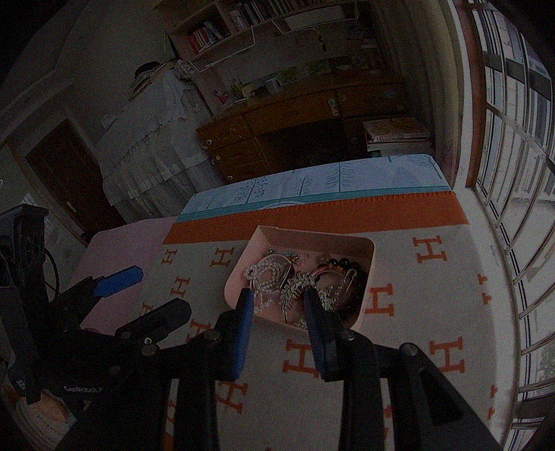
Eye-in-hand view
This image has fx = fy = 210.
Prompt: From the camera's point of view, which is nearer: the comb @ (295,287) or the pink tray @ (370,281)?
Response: pink tray

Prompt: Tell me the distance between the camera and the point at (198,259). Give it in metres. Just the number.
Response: 0.410

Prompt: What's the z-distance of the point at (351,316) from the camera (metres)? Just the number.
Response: 0.225

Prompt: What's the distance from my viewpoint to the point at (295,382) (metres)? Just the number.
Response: 0.205

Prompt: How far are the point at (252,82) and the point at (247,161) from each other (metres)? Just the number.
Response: 0.667

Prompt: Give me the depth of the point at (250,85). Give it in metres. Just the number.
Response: 1.207

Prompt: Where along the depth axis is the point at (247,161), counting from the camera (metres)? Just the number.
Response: 1.236

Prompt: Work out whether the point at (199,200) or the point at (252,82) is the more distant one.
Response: point at (252,82)

